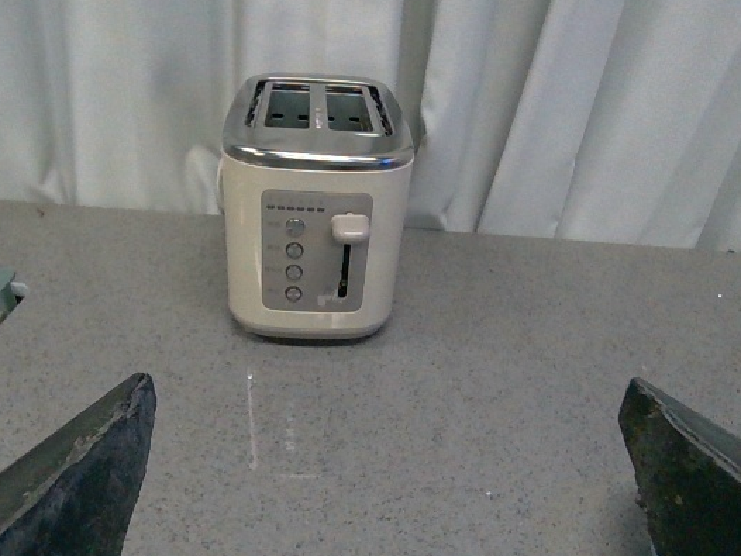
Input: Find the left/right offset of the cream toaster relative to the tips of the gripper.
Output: 0.3 in left, approximately.
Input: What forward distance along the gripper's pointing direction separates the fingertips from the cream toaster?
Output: It's 12.6 in.
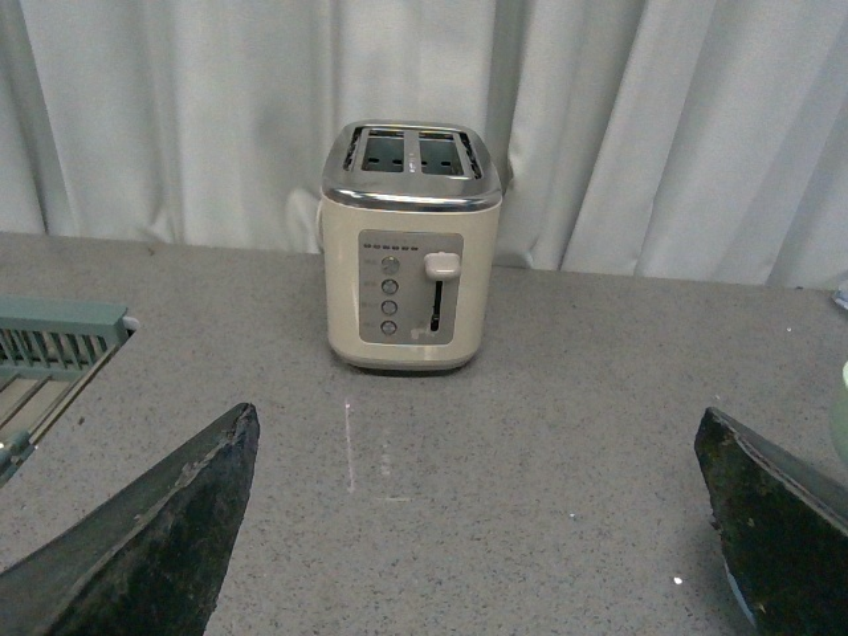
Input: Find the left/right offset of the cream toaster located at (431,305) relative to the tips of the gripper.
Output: 0.1 in left, approximately.
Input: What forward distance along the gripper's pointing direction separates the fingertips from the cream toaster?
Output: It's 12.8 in.
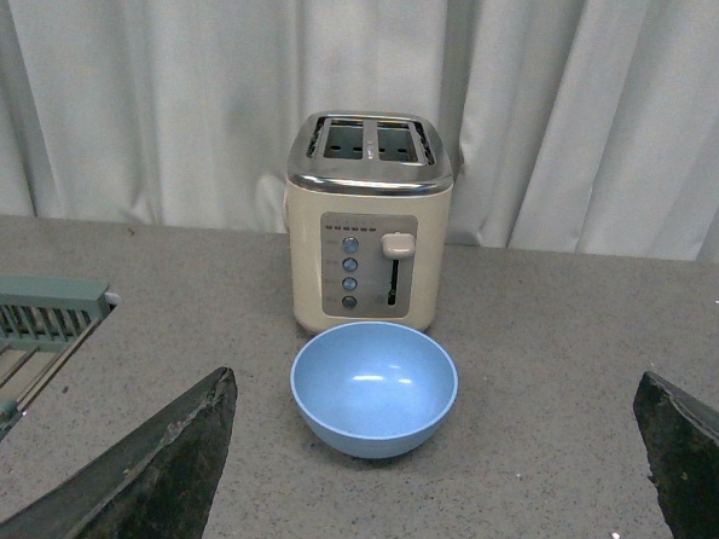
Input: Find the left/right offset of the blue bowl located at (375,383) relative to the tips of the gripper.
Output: 0.8 in left, approximately.
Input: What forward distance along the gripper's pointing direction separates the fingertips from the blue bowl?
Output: It's 10.7 in.
